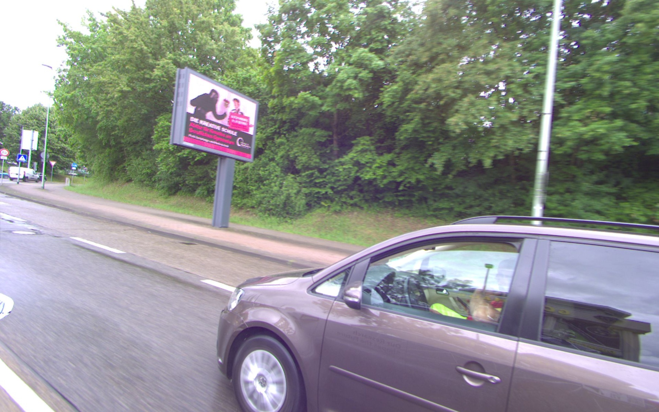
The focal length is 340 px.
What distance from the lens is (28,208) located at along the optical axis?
588 inches

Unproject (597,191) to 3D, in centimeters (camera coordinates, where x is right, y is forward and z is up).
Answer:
(992, 1264, 86)

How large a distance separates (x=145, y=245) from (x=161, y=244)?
26.2 inches

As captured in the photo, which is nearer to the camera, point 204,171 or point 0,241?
point 0,241

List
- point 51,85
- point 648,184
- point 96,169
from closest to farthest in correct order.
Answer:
point 648,184
point 51,85
point 96,169

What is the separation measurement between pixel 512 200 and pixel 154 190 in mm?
26100

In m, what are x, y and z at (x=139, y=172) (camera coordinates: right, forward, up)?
(-15.90, 28.17, 3.46)

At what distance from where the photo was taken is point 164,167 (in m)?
21.3

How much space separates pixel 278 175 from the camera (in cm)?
1960

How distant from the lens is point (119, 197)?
2815cm

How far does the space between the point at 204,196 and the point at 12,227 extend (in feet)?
49.9

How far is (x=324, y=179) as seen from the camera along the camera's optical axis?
18.4 m

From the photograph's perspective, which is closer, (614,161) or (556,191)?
(556,191)

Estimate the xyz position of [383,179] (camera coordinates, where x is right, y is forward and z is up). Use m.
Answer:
(2.71, 17.38, 1.79)

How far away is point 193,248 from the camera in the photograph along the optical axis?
31.9 ft

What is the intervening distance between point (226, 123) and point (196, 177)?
9854mm

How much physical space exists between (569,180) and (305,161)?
38.6ft

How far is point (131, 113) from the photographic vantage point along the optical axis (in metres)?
22.6

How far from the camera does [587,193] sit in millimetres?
12744

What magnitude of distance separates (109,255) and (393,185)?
40.9ft

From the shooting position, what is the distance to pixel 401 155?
50.8 feet

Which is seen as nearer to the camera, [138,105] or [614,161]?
[614,161]

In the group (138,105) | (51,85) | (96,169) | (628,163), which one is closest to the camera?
(628,163)
